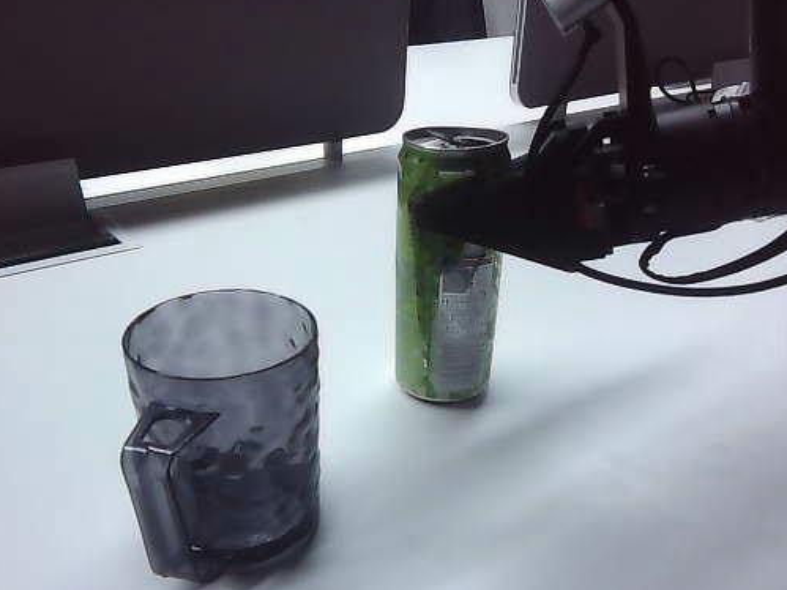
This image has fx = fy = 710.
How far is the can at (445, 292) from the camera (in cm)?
38.0
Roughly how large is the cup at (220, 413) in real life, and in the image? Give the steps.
Real size ≈ 11.6 cm
Opposite edges: (220, 291), (220, 573)
Apparent size = 573 - 291 = 282 px
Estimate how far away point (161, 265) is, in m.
0.585
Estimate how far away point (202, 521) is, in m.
0.279
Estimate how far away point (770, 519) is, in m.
0.325
